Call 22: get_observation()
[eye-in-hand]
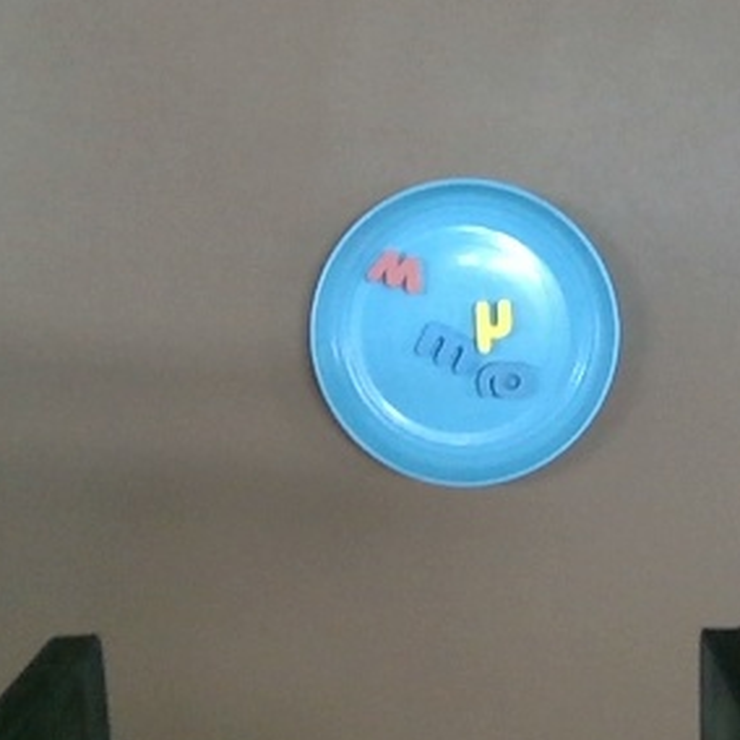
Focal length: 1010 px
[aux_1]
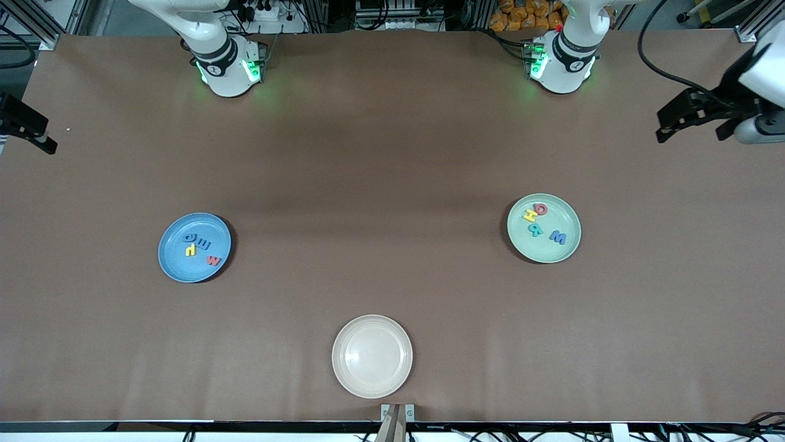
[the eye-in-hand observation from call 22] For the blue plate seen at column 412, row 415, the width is 198 millimeters.
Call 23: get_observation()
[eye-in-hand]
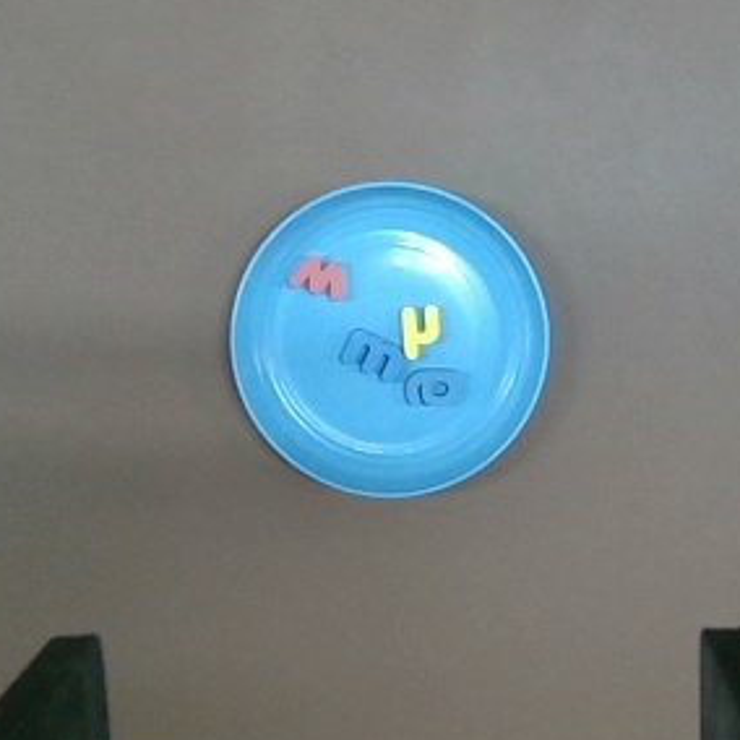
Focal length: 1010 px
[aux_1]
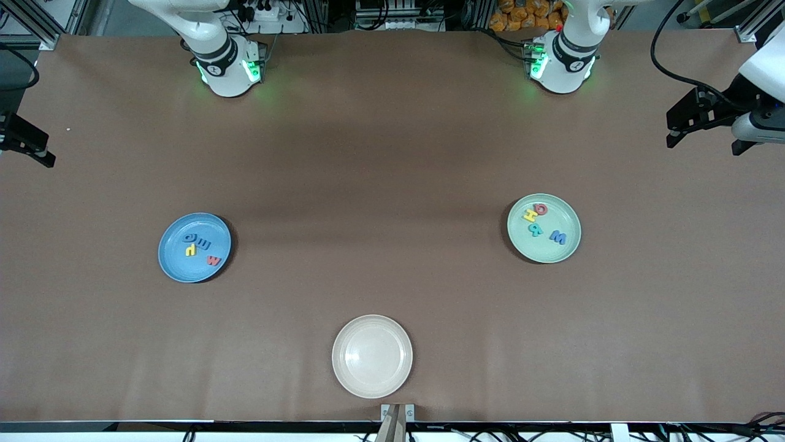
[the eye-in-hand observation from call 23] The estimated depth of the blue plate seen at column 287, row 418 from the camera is 639 millimeters.
